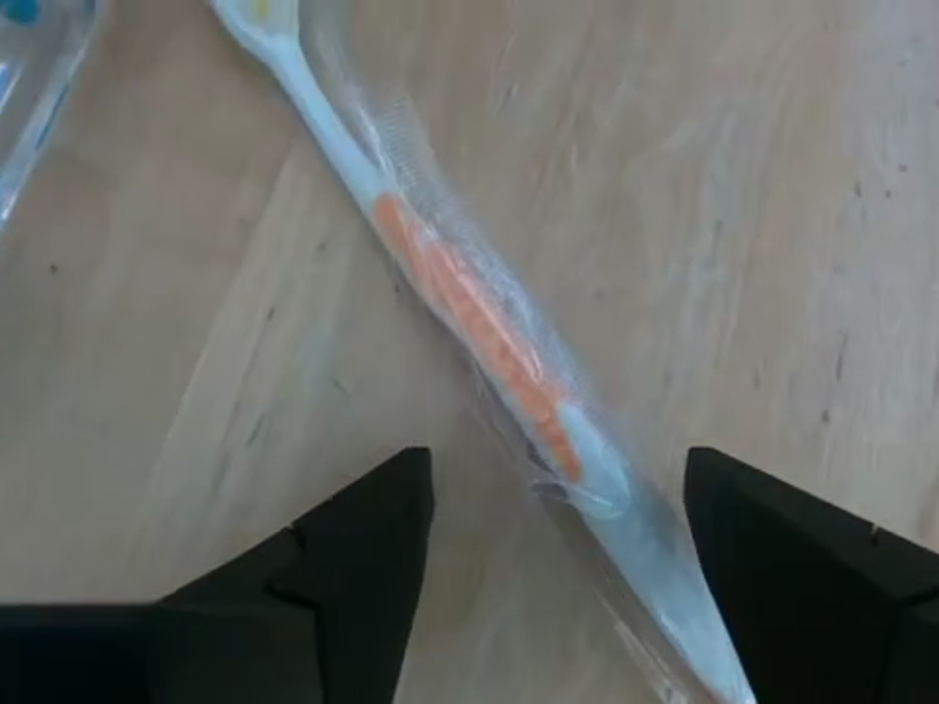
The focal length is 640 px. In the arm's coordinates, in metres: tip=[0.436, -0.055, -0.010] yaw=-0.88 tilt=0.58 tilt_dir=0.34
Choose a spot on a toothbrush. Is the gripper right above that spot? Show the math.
Toothbrush: pixel (626, 515)
Where the gripper would land: (553, 468)
Gap right in the image ≈ 0.009 m
Gap up in the image ≈ -0.008 m
Image right, in the arm's axes = (cos(yaw), sin(yaw)) = (cos(-0.88), sin(-0.88)) = (0.637, -0.771)
Image up, in the arm's axes = (-sin(yaw), cos(yaw)) = (0.771, 0.637)
Move = gap right · image right + gap up · image up = 0.009 · (0.637, -0.771) + (-0.008) · (0.771, 0.637) = (0.000, -0.012) m
Target = tip + move = (0.436, -0.055) + (0.000, -0.012) = (0.436, -0.067) m
Length of the move = √(0.000² + (-0.012)²) = 0.012 m
Lined up (within 0.02 m)? 0.012 < 0.02, so yes
